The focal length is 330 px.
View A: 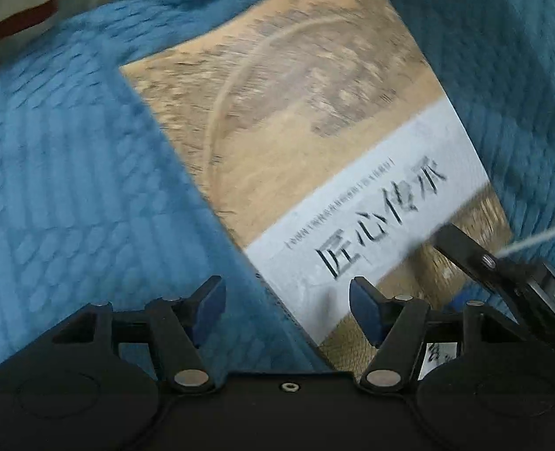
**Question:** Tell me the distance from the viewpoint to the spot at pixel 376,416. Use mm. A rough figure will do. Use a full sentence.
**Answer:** The spot at pixel 376,416 is at a depth of 51 mm.

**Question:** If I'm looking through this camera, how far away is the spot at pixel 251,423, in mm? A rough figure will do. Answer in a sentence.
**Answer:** The distance between the camera and the spot at pixel 251,423 comes out to 51 mm.

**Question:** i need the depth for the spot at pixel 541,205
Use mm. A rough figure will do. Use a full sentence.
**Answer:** Measured from the camera, the spot at pixel 541,205 is 250 mm away.

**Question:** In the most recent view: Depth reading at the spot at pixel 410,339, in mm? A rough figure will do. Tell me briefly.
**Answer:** The spot at pixel 410,339 sits 76 mm from the camera.

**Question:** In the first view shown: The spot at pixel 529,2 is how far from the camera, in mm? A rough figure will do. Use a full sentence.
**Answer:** Looking through the camera, the spot at pixel 529,2 is about 133 mm away.

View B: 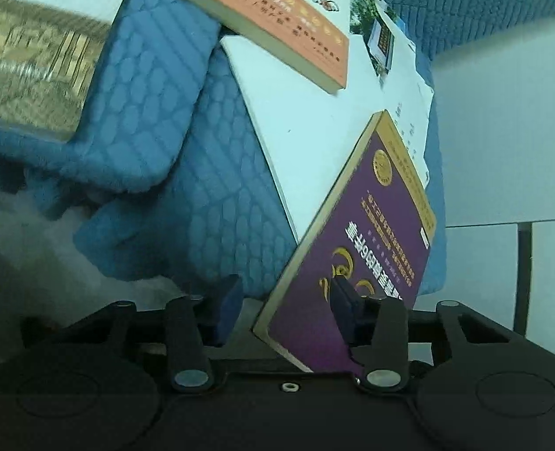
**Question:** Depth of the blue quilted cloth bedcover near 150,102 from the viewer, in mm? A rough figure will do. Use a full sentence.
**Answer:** The blue quilted cloth bedcover near 150,102 sits 154 mm from the camera.

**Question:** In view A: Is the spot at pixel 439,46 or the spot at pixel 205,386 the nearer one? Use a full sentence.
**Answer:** The spot at pixel 439,46 and the spot at pixel 205,386 differ in depth, and the closer of them is the spot at pixel 205,386.

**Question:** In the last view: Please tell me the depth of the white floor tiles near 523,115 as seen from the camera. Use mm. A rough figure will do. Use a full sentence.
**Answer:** The camera is separated from the white floor tiles near 523,115 by 417 mm.

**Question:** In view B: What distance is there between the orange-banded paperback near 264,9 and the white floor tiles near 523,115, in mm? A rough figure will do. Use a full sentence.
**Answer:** The straight-line distance between the orange-banded paperback near 264,9 and the white floor tiles near 523,115 is 482 mm.

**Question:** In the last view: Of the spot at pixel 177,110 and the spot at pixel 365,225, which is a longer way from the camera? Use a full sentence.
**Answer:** Between the spot at pixel 177,110 and the spot at pixel 365,225, the greater distance from the camera belongs to the spot at pixel 365,225.

